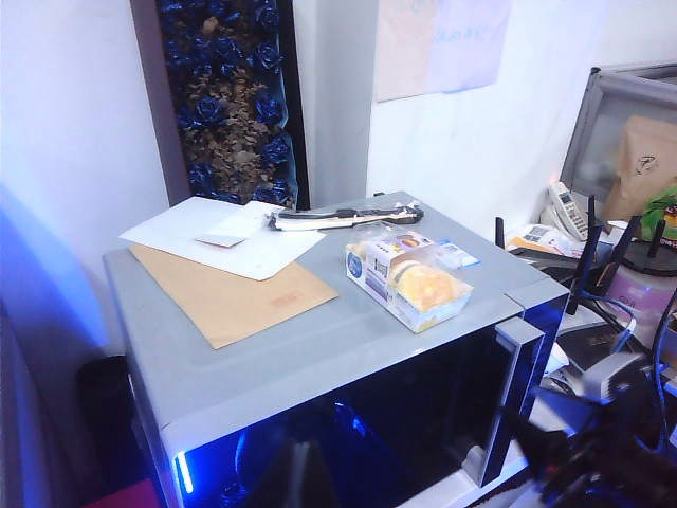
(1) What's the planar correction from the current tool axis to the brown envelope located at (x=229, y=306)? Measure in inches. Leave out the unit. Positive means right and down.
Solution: -4.5, 8.0
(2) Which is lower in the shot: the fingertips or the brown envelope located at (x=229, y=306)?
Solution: the fingertips
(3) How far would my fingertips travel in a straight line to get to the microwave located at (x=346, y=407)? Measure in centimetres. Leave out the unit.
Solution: 35.0
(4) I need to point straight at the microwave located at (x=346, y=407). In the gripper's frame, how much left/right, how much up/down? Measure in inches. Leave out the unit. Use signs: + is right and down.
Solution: 0.2, 9.8
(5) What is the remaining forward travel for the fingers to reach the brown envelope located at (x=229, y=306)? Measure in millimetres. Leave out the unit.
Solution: 336
